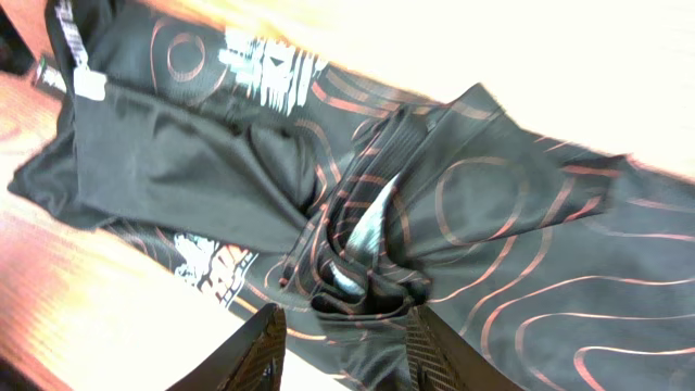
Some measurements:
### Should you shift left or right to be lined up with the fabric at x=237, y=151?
Left.

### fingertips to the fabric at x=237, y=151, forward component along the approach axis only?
4.5 in.

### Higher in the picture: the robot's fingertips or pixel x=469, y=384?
The robot's fingertips.

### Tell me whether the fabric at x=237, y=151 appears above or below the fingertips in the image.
Above.

